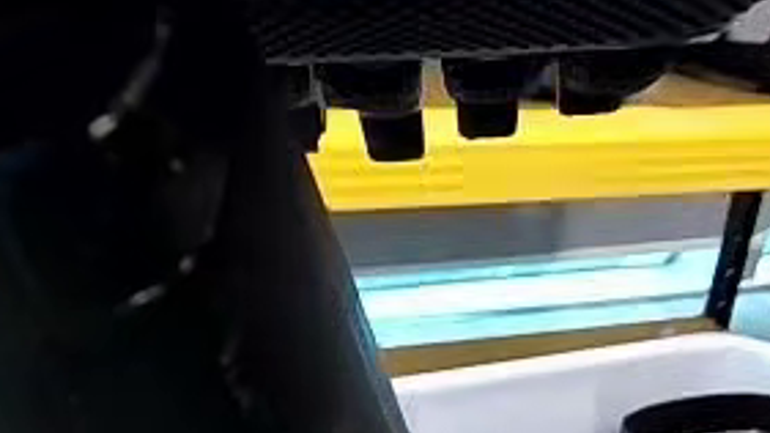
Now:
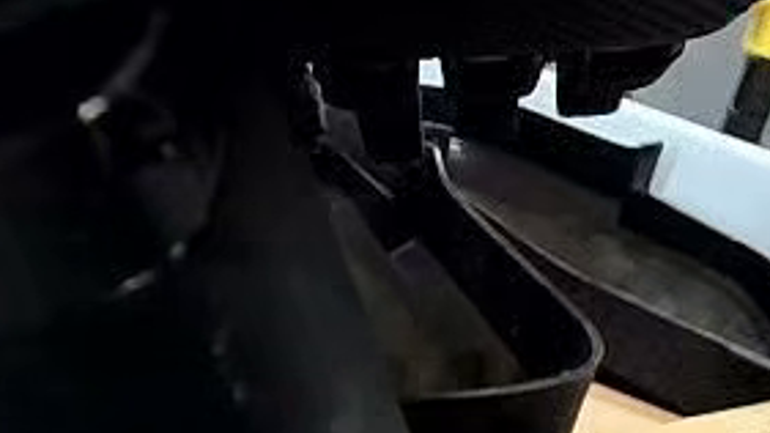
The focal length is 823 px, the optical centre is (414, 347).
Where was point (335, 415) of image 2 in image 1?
on the gripper
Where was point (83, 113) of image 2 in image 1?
on the gripper
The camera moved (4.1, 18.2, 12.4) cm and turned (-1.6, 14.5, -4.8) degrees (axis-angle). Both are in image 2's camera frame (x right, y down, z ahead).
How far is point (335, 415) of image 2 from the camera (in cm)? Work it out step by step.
Same point in image 1: it moves with the camera, so can't triangulate
Depth by eye: about 5.8 cm
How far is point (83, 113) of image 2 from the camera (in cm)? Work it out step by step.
Same point in image 1: it moves with the camera, so can't triangulate
Depth by eye: about 4.8 cm
